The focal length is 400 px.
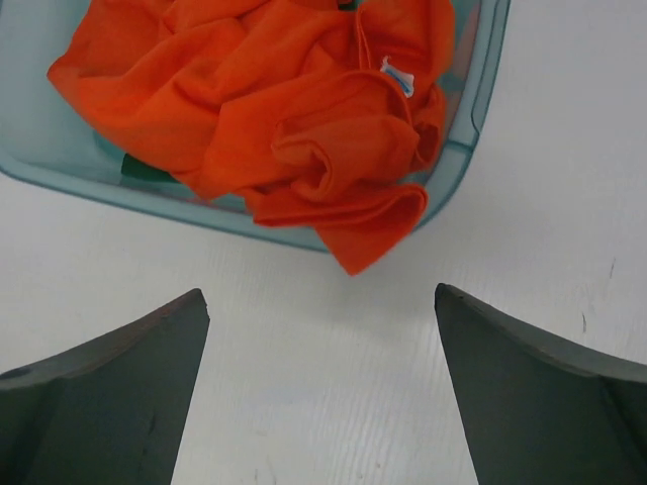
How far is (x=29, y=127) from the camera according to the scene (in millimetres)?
376

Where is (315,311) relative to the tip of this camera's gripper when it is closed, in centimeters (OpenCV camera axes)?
(-0.6, 3.3, 16.4)

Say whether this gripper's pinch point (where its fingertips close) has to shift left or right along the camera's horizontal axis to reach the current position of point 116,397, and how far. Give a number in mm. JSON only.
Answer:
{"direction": "left", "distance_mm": 43}

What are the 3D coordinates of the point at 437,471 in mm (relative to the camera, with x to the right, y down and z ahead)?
(84, 166, 290)

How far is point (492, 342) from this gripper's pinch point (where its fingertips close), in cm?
6.7

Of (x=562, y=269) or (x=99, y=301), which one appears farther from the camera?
(x=99, y=301)

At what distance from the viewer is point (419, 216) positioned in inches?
7.86

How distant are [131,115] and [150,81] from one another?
0.082 ft

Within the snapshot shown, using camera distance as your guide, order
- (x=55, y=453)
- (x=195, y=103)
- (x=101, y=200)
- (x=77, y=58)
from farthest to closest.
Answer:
(x=101, y=200)
(x=77, y=58)
(x=195, y=103)
(x=55, y=453)

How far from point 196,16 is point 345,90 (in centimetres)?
11.5

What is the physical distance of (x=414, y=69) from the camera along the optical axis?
10.07 inches

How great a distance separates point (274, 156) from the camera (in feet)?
0.79

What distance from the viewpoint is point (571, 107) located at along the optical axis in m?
0.28

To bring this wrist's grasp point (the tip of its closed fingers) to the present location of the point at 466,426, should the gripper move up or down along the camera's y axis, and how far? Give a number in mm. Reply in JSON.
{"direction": "down", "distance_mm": 37}

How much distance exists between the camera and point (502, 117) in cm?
28.9

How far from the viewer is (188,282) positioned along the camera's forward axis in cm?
33.6

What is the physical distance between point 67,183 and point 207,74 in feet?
0.66

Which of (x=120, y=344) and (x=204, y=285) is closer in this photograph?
(x=120, y=344)

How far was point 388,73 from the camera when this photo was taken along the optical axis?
0.25 metres

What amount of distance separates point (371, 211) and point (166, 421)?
0.433 ft

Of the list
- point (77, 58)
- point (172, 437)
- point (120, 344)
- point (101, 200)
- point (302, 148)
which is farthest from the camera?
point (101, 200)

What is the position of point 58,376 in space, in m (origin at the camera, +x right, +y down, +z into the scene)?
(-0.049, 0.024, 0.072)

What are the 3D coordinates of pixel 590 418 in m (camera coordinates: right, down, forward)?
(0.043, 0.027, 0.063)

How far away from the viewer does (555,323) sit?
278 mm

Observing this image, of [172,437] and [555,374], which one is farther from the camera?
[172,437]

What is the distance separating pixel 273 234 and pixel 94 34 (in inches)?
8.17

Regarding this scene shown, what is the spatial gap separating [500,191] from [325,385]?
199 millimetres
